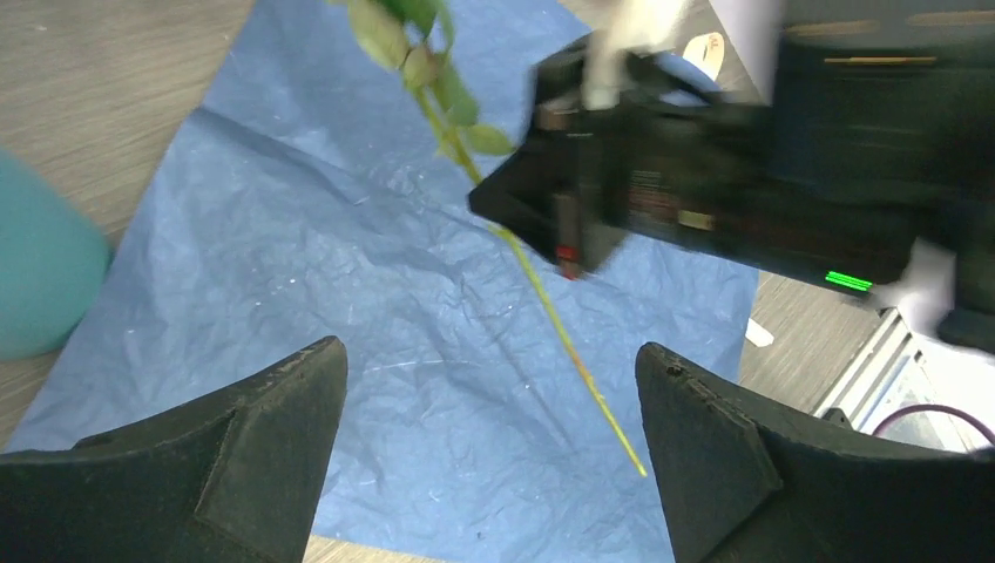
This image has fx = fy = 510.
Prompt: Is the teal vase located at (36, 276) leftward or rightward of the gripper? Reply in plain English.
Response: Left, judging by the image.

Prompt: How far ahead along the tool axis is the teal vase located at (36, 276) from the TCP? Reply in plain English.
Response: 69mm from the fingertips.

